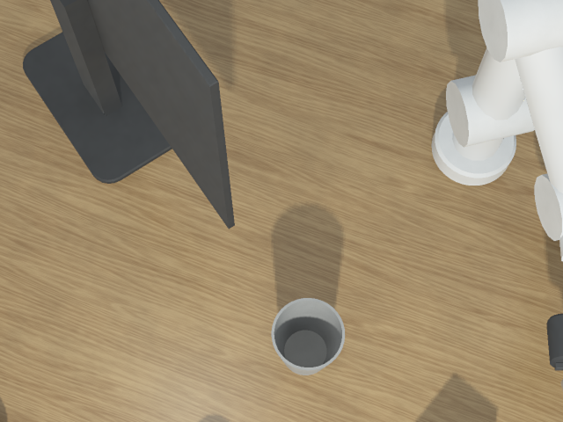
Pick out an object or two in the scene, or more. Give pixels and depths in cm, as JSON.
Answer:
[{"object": "cup", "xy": [308, 335], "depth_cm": 121.0}]

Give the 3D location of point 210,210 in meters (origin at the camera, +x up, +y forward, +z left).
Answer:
(0.001, 1.265, 0.088)

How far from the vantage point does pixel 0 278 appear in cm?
123.4

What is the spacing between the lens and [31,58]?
4.334 ft

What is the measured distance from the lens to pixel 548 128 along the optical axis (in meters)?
1.052

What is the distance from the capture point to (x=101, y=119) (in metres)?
1.294

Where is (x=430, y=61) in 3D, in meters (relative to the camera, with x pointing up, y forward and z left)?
(0.198, 1.336, -0.197)

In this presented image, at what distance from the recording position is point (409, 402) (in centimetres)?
118.9

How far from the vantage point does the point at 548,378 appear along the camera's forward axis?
1.200m

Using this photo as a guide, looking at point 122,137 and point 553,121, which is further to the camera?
point 122,137

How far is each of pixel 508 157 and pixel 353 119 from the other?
203 millimetres

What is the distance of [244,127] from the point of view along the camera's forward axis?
1.302 metres

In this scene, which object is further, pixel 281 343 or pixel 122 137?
pixel 122 137

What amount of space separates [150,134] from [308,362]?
1.154ft

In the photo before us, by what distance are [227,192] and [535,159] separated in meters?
0.480

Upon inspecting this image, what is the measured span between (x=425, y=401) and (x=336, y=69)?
443 millimetres

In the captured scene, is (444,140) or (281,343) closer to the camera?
(281,343)

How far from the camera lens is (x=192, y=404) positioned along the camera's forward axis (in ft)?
3.891
